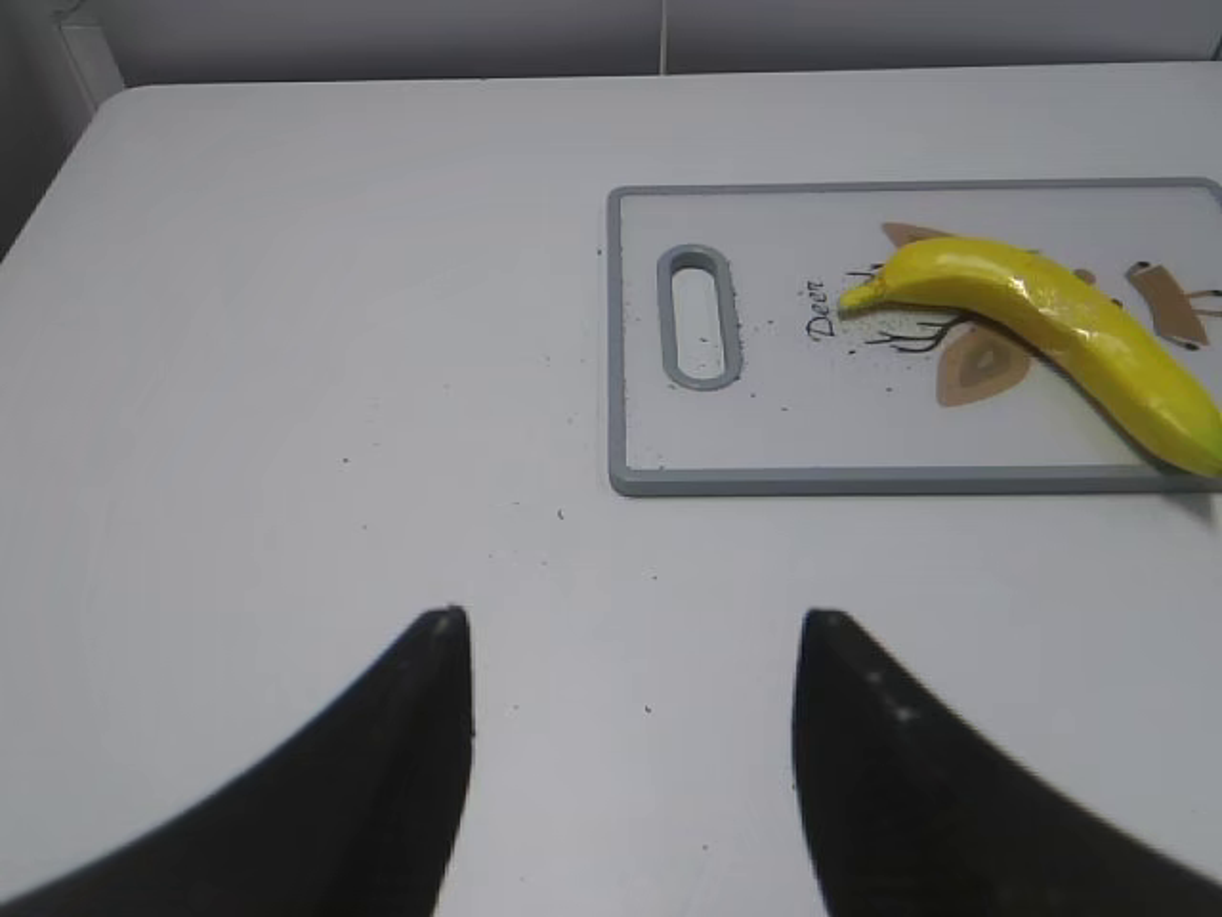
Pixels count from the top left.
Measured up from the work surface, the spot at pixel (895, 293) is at 0.8 inches.
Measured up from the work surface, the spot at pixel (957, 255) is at 1.4 inches.
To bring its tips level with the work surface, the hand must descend 9.0 inches.
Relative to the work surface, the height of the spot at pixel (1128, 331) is 1.4 inches.
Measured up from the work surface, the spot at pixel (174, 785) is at 0.0 inches.
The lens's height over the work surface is 13.4 inches.
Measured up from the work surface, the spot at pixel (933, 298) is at 0.7 inches.
